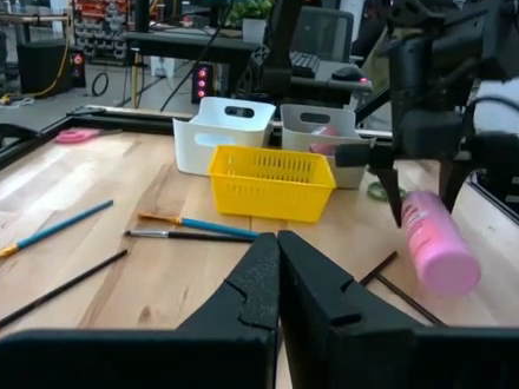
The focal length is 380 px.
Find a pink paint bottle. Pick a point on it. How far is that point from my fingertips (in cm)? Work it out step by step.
Where the fingertips would meet: pixel (274, 247), depth: about 11.0 cm
Pink paint bottle: pixel (446, 265), depth: about 32.4 cm
Ahead = object depth - fingertip depth = 32.4 - 11.0 = 21.4 cm
Right of the fingertips: about 16.7 cm
Down from the fingertips: about 5.4 cm
Straight-line distance = sqrt(ahead^2 + right^2 + down^2) = sqrt(21.4^2 + 16.7^2 + 5.4^2) = 27.7 cm
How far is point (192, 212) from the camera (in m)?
0.463
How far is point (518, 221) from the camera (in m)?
0.511
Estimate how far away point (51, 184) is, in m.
0.504
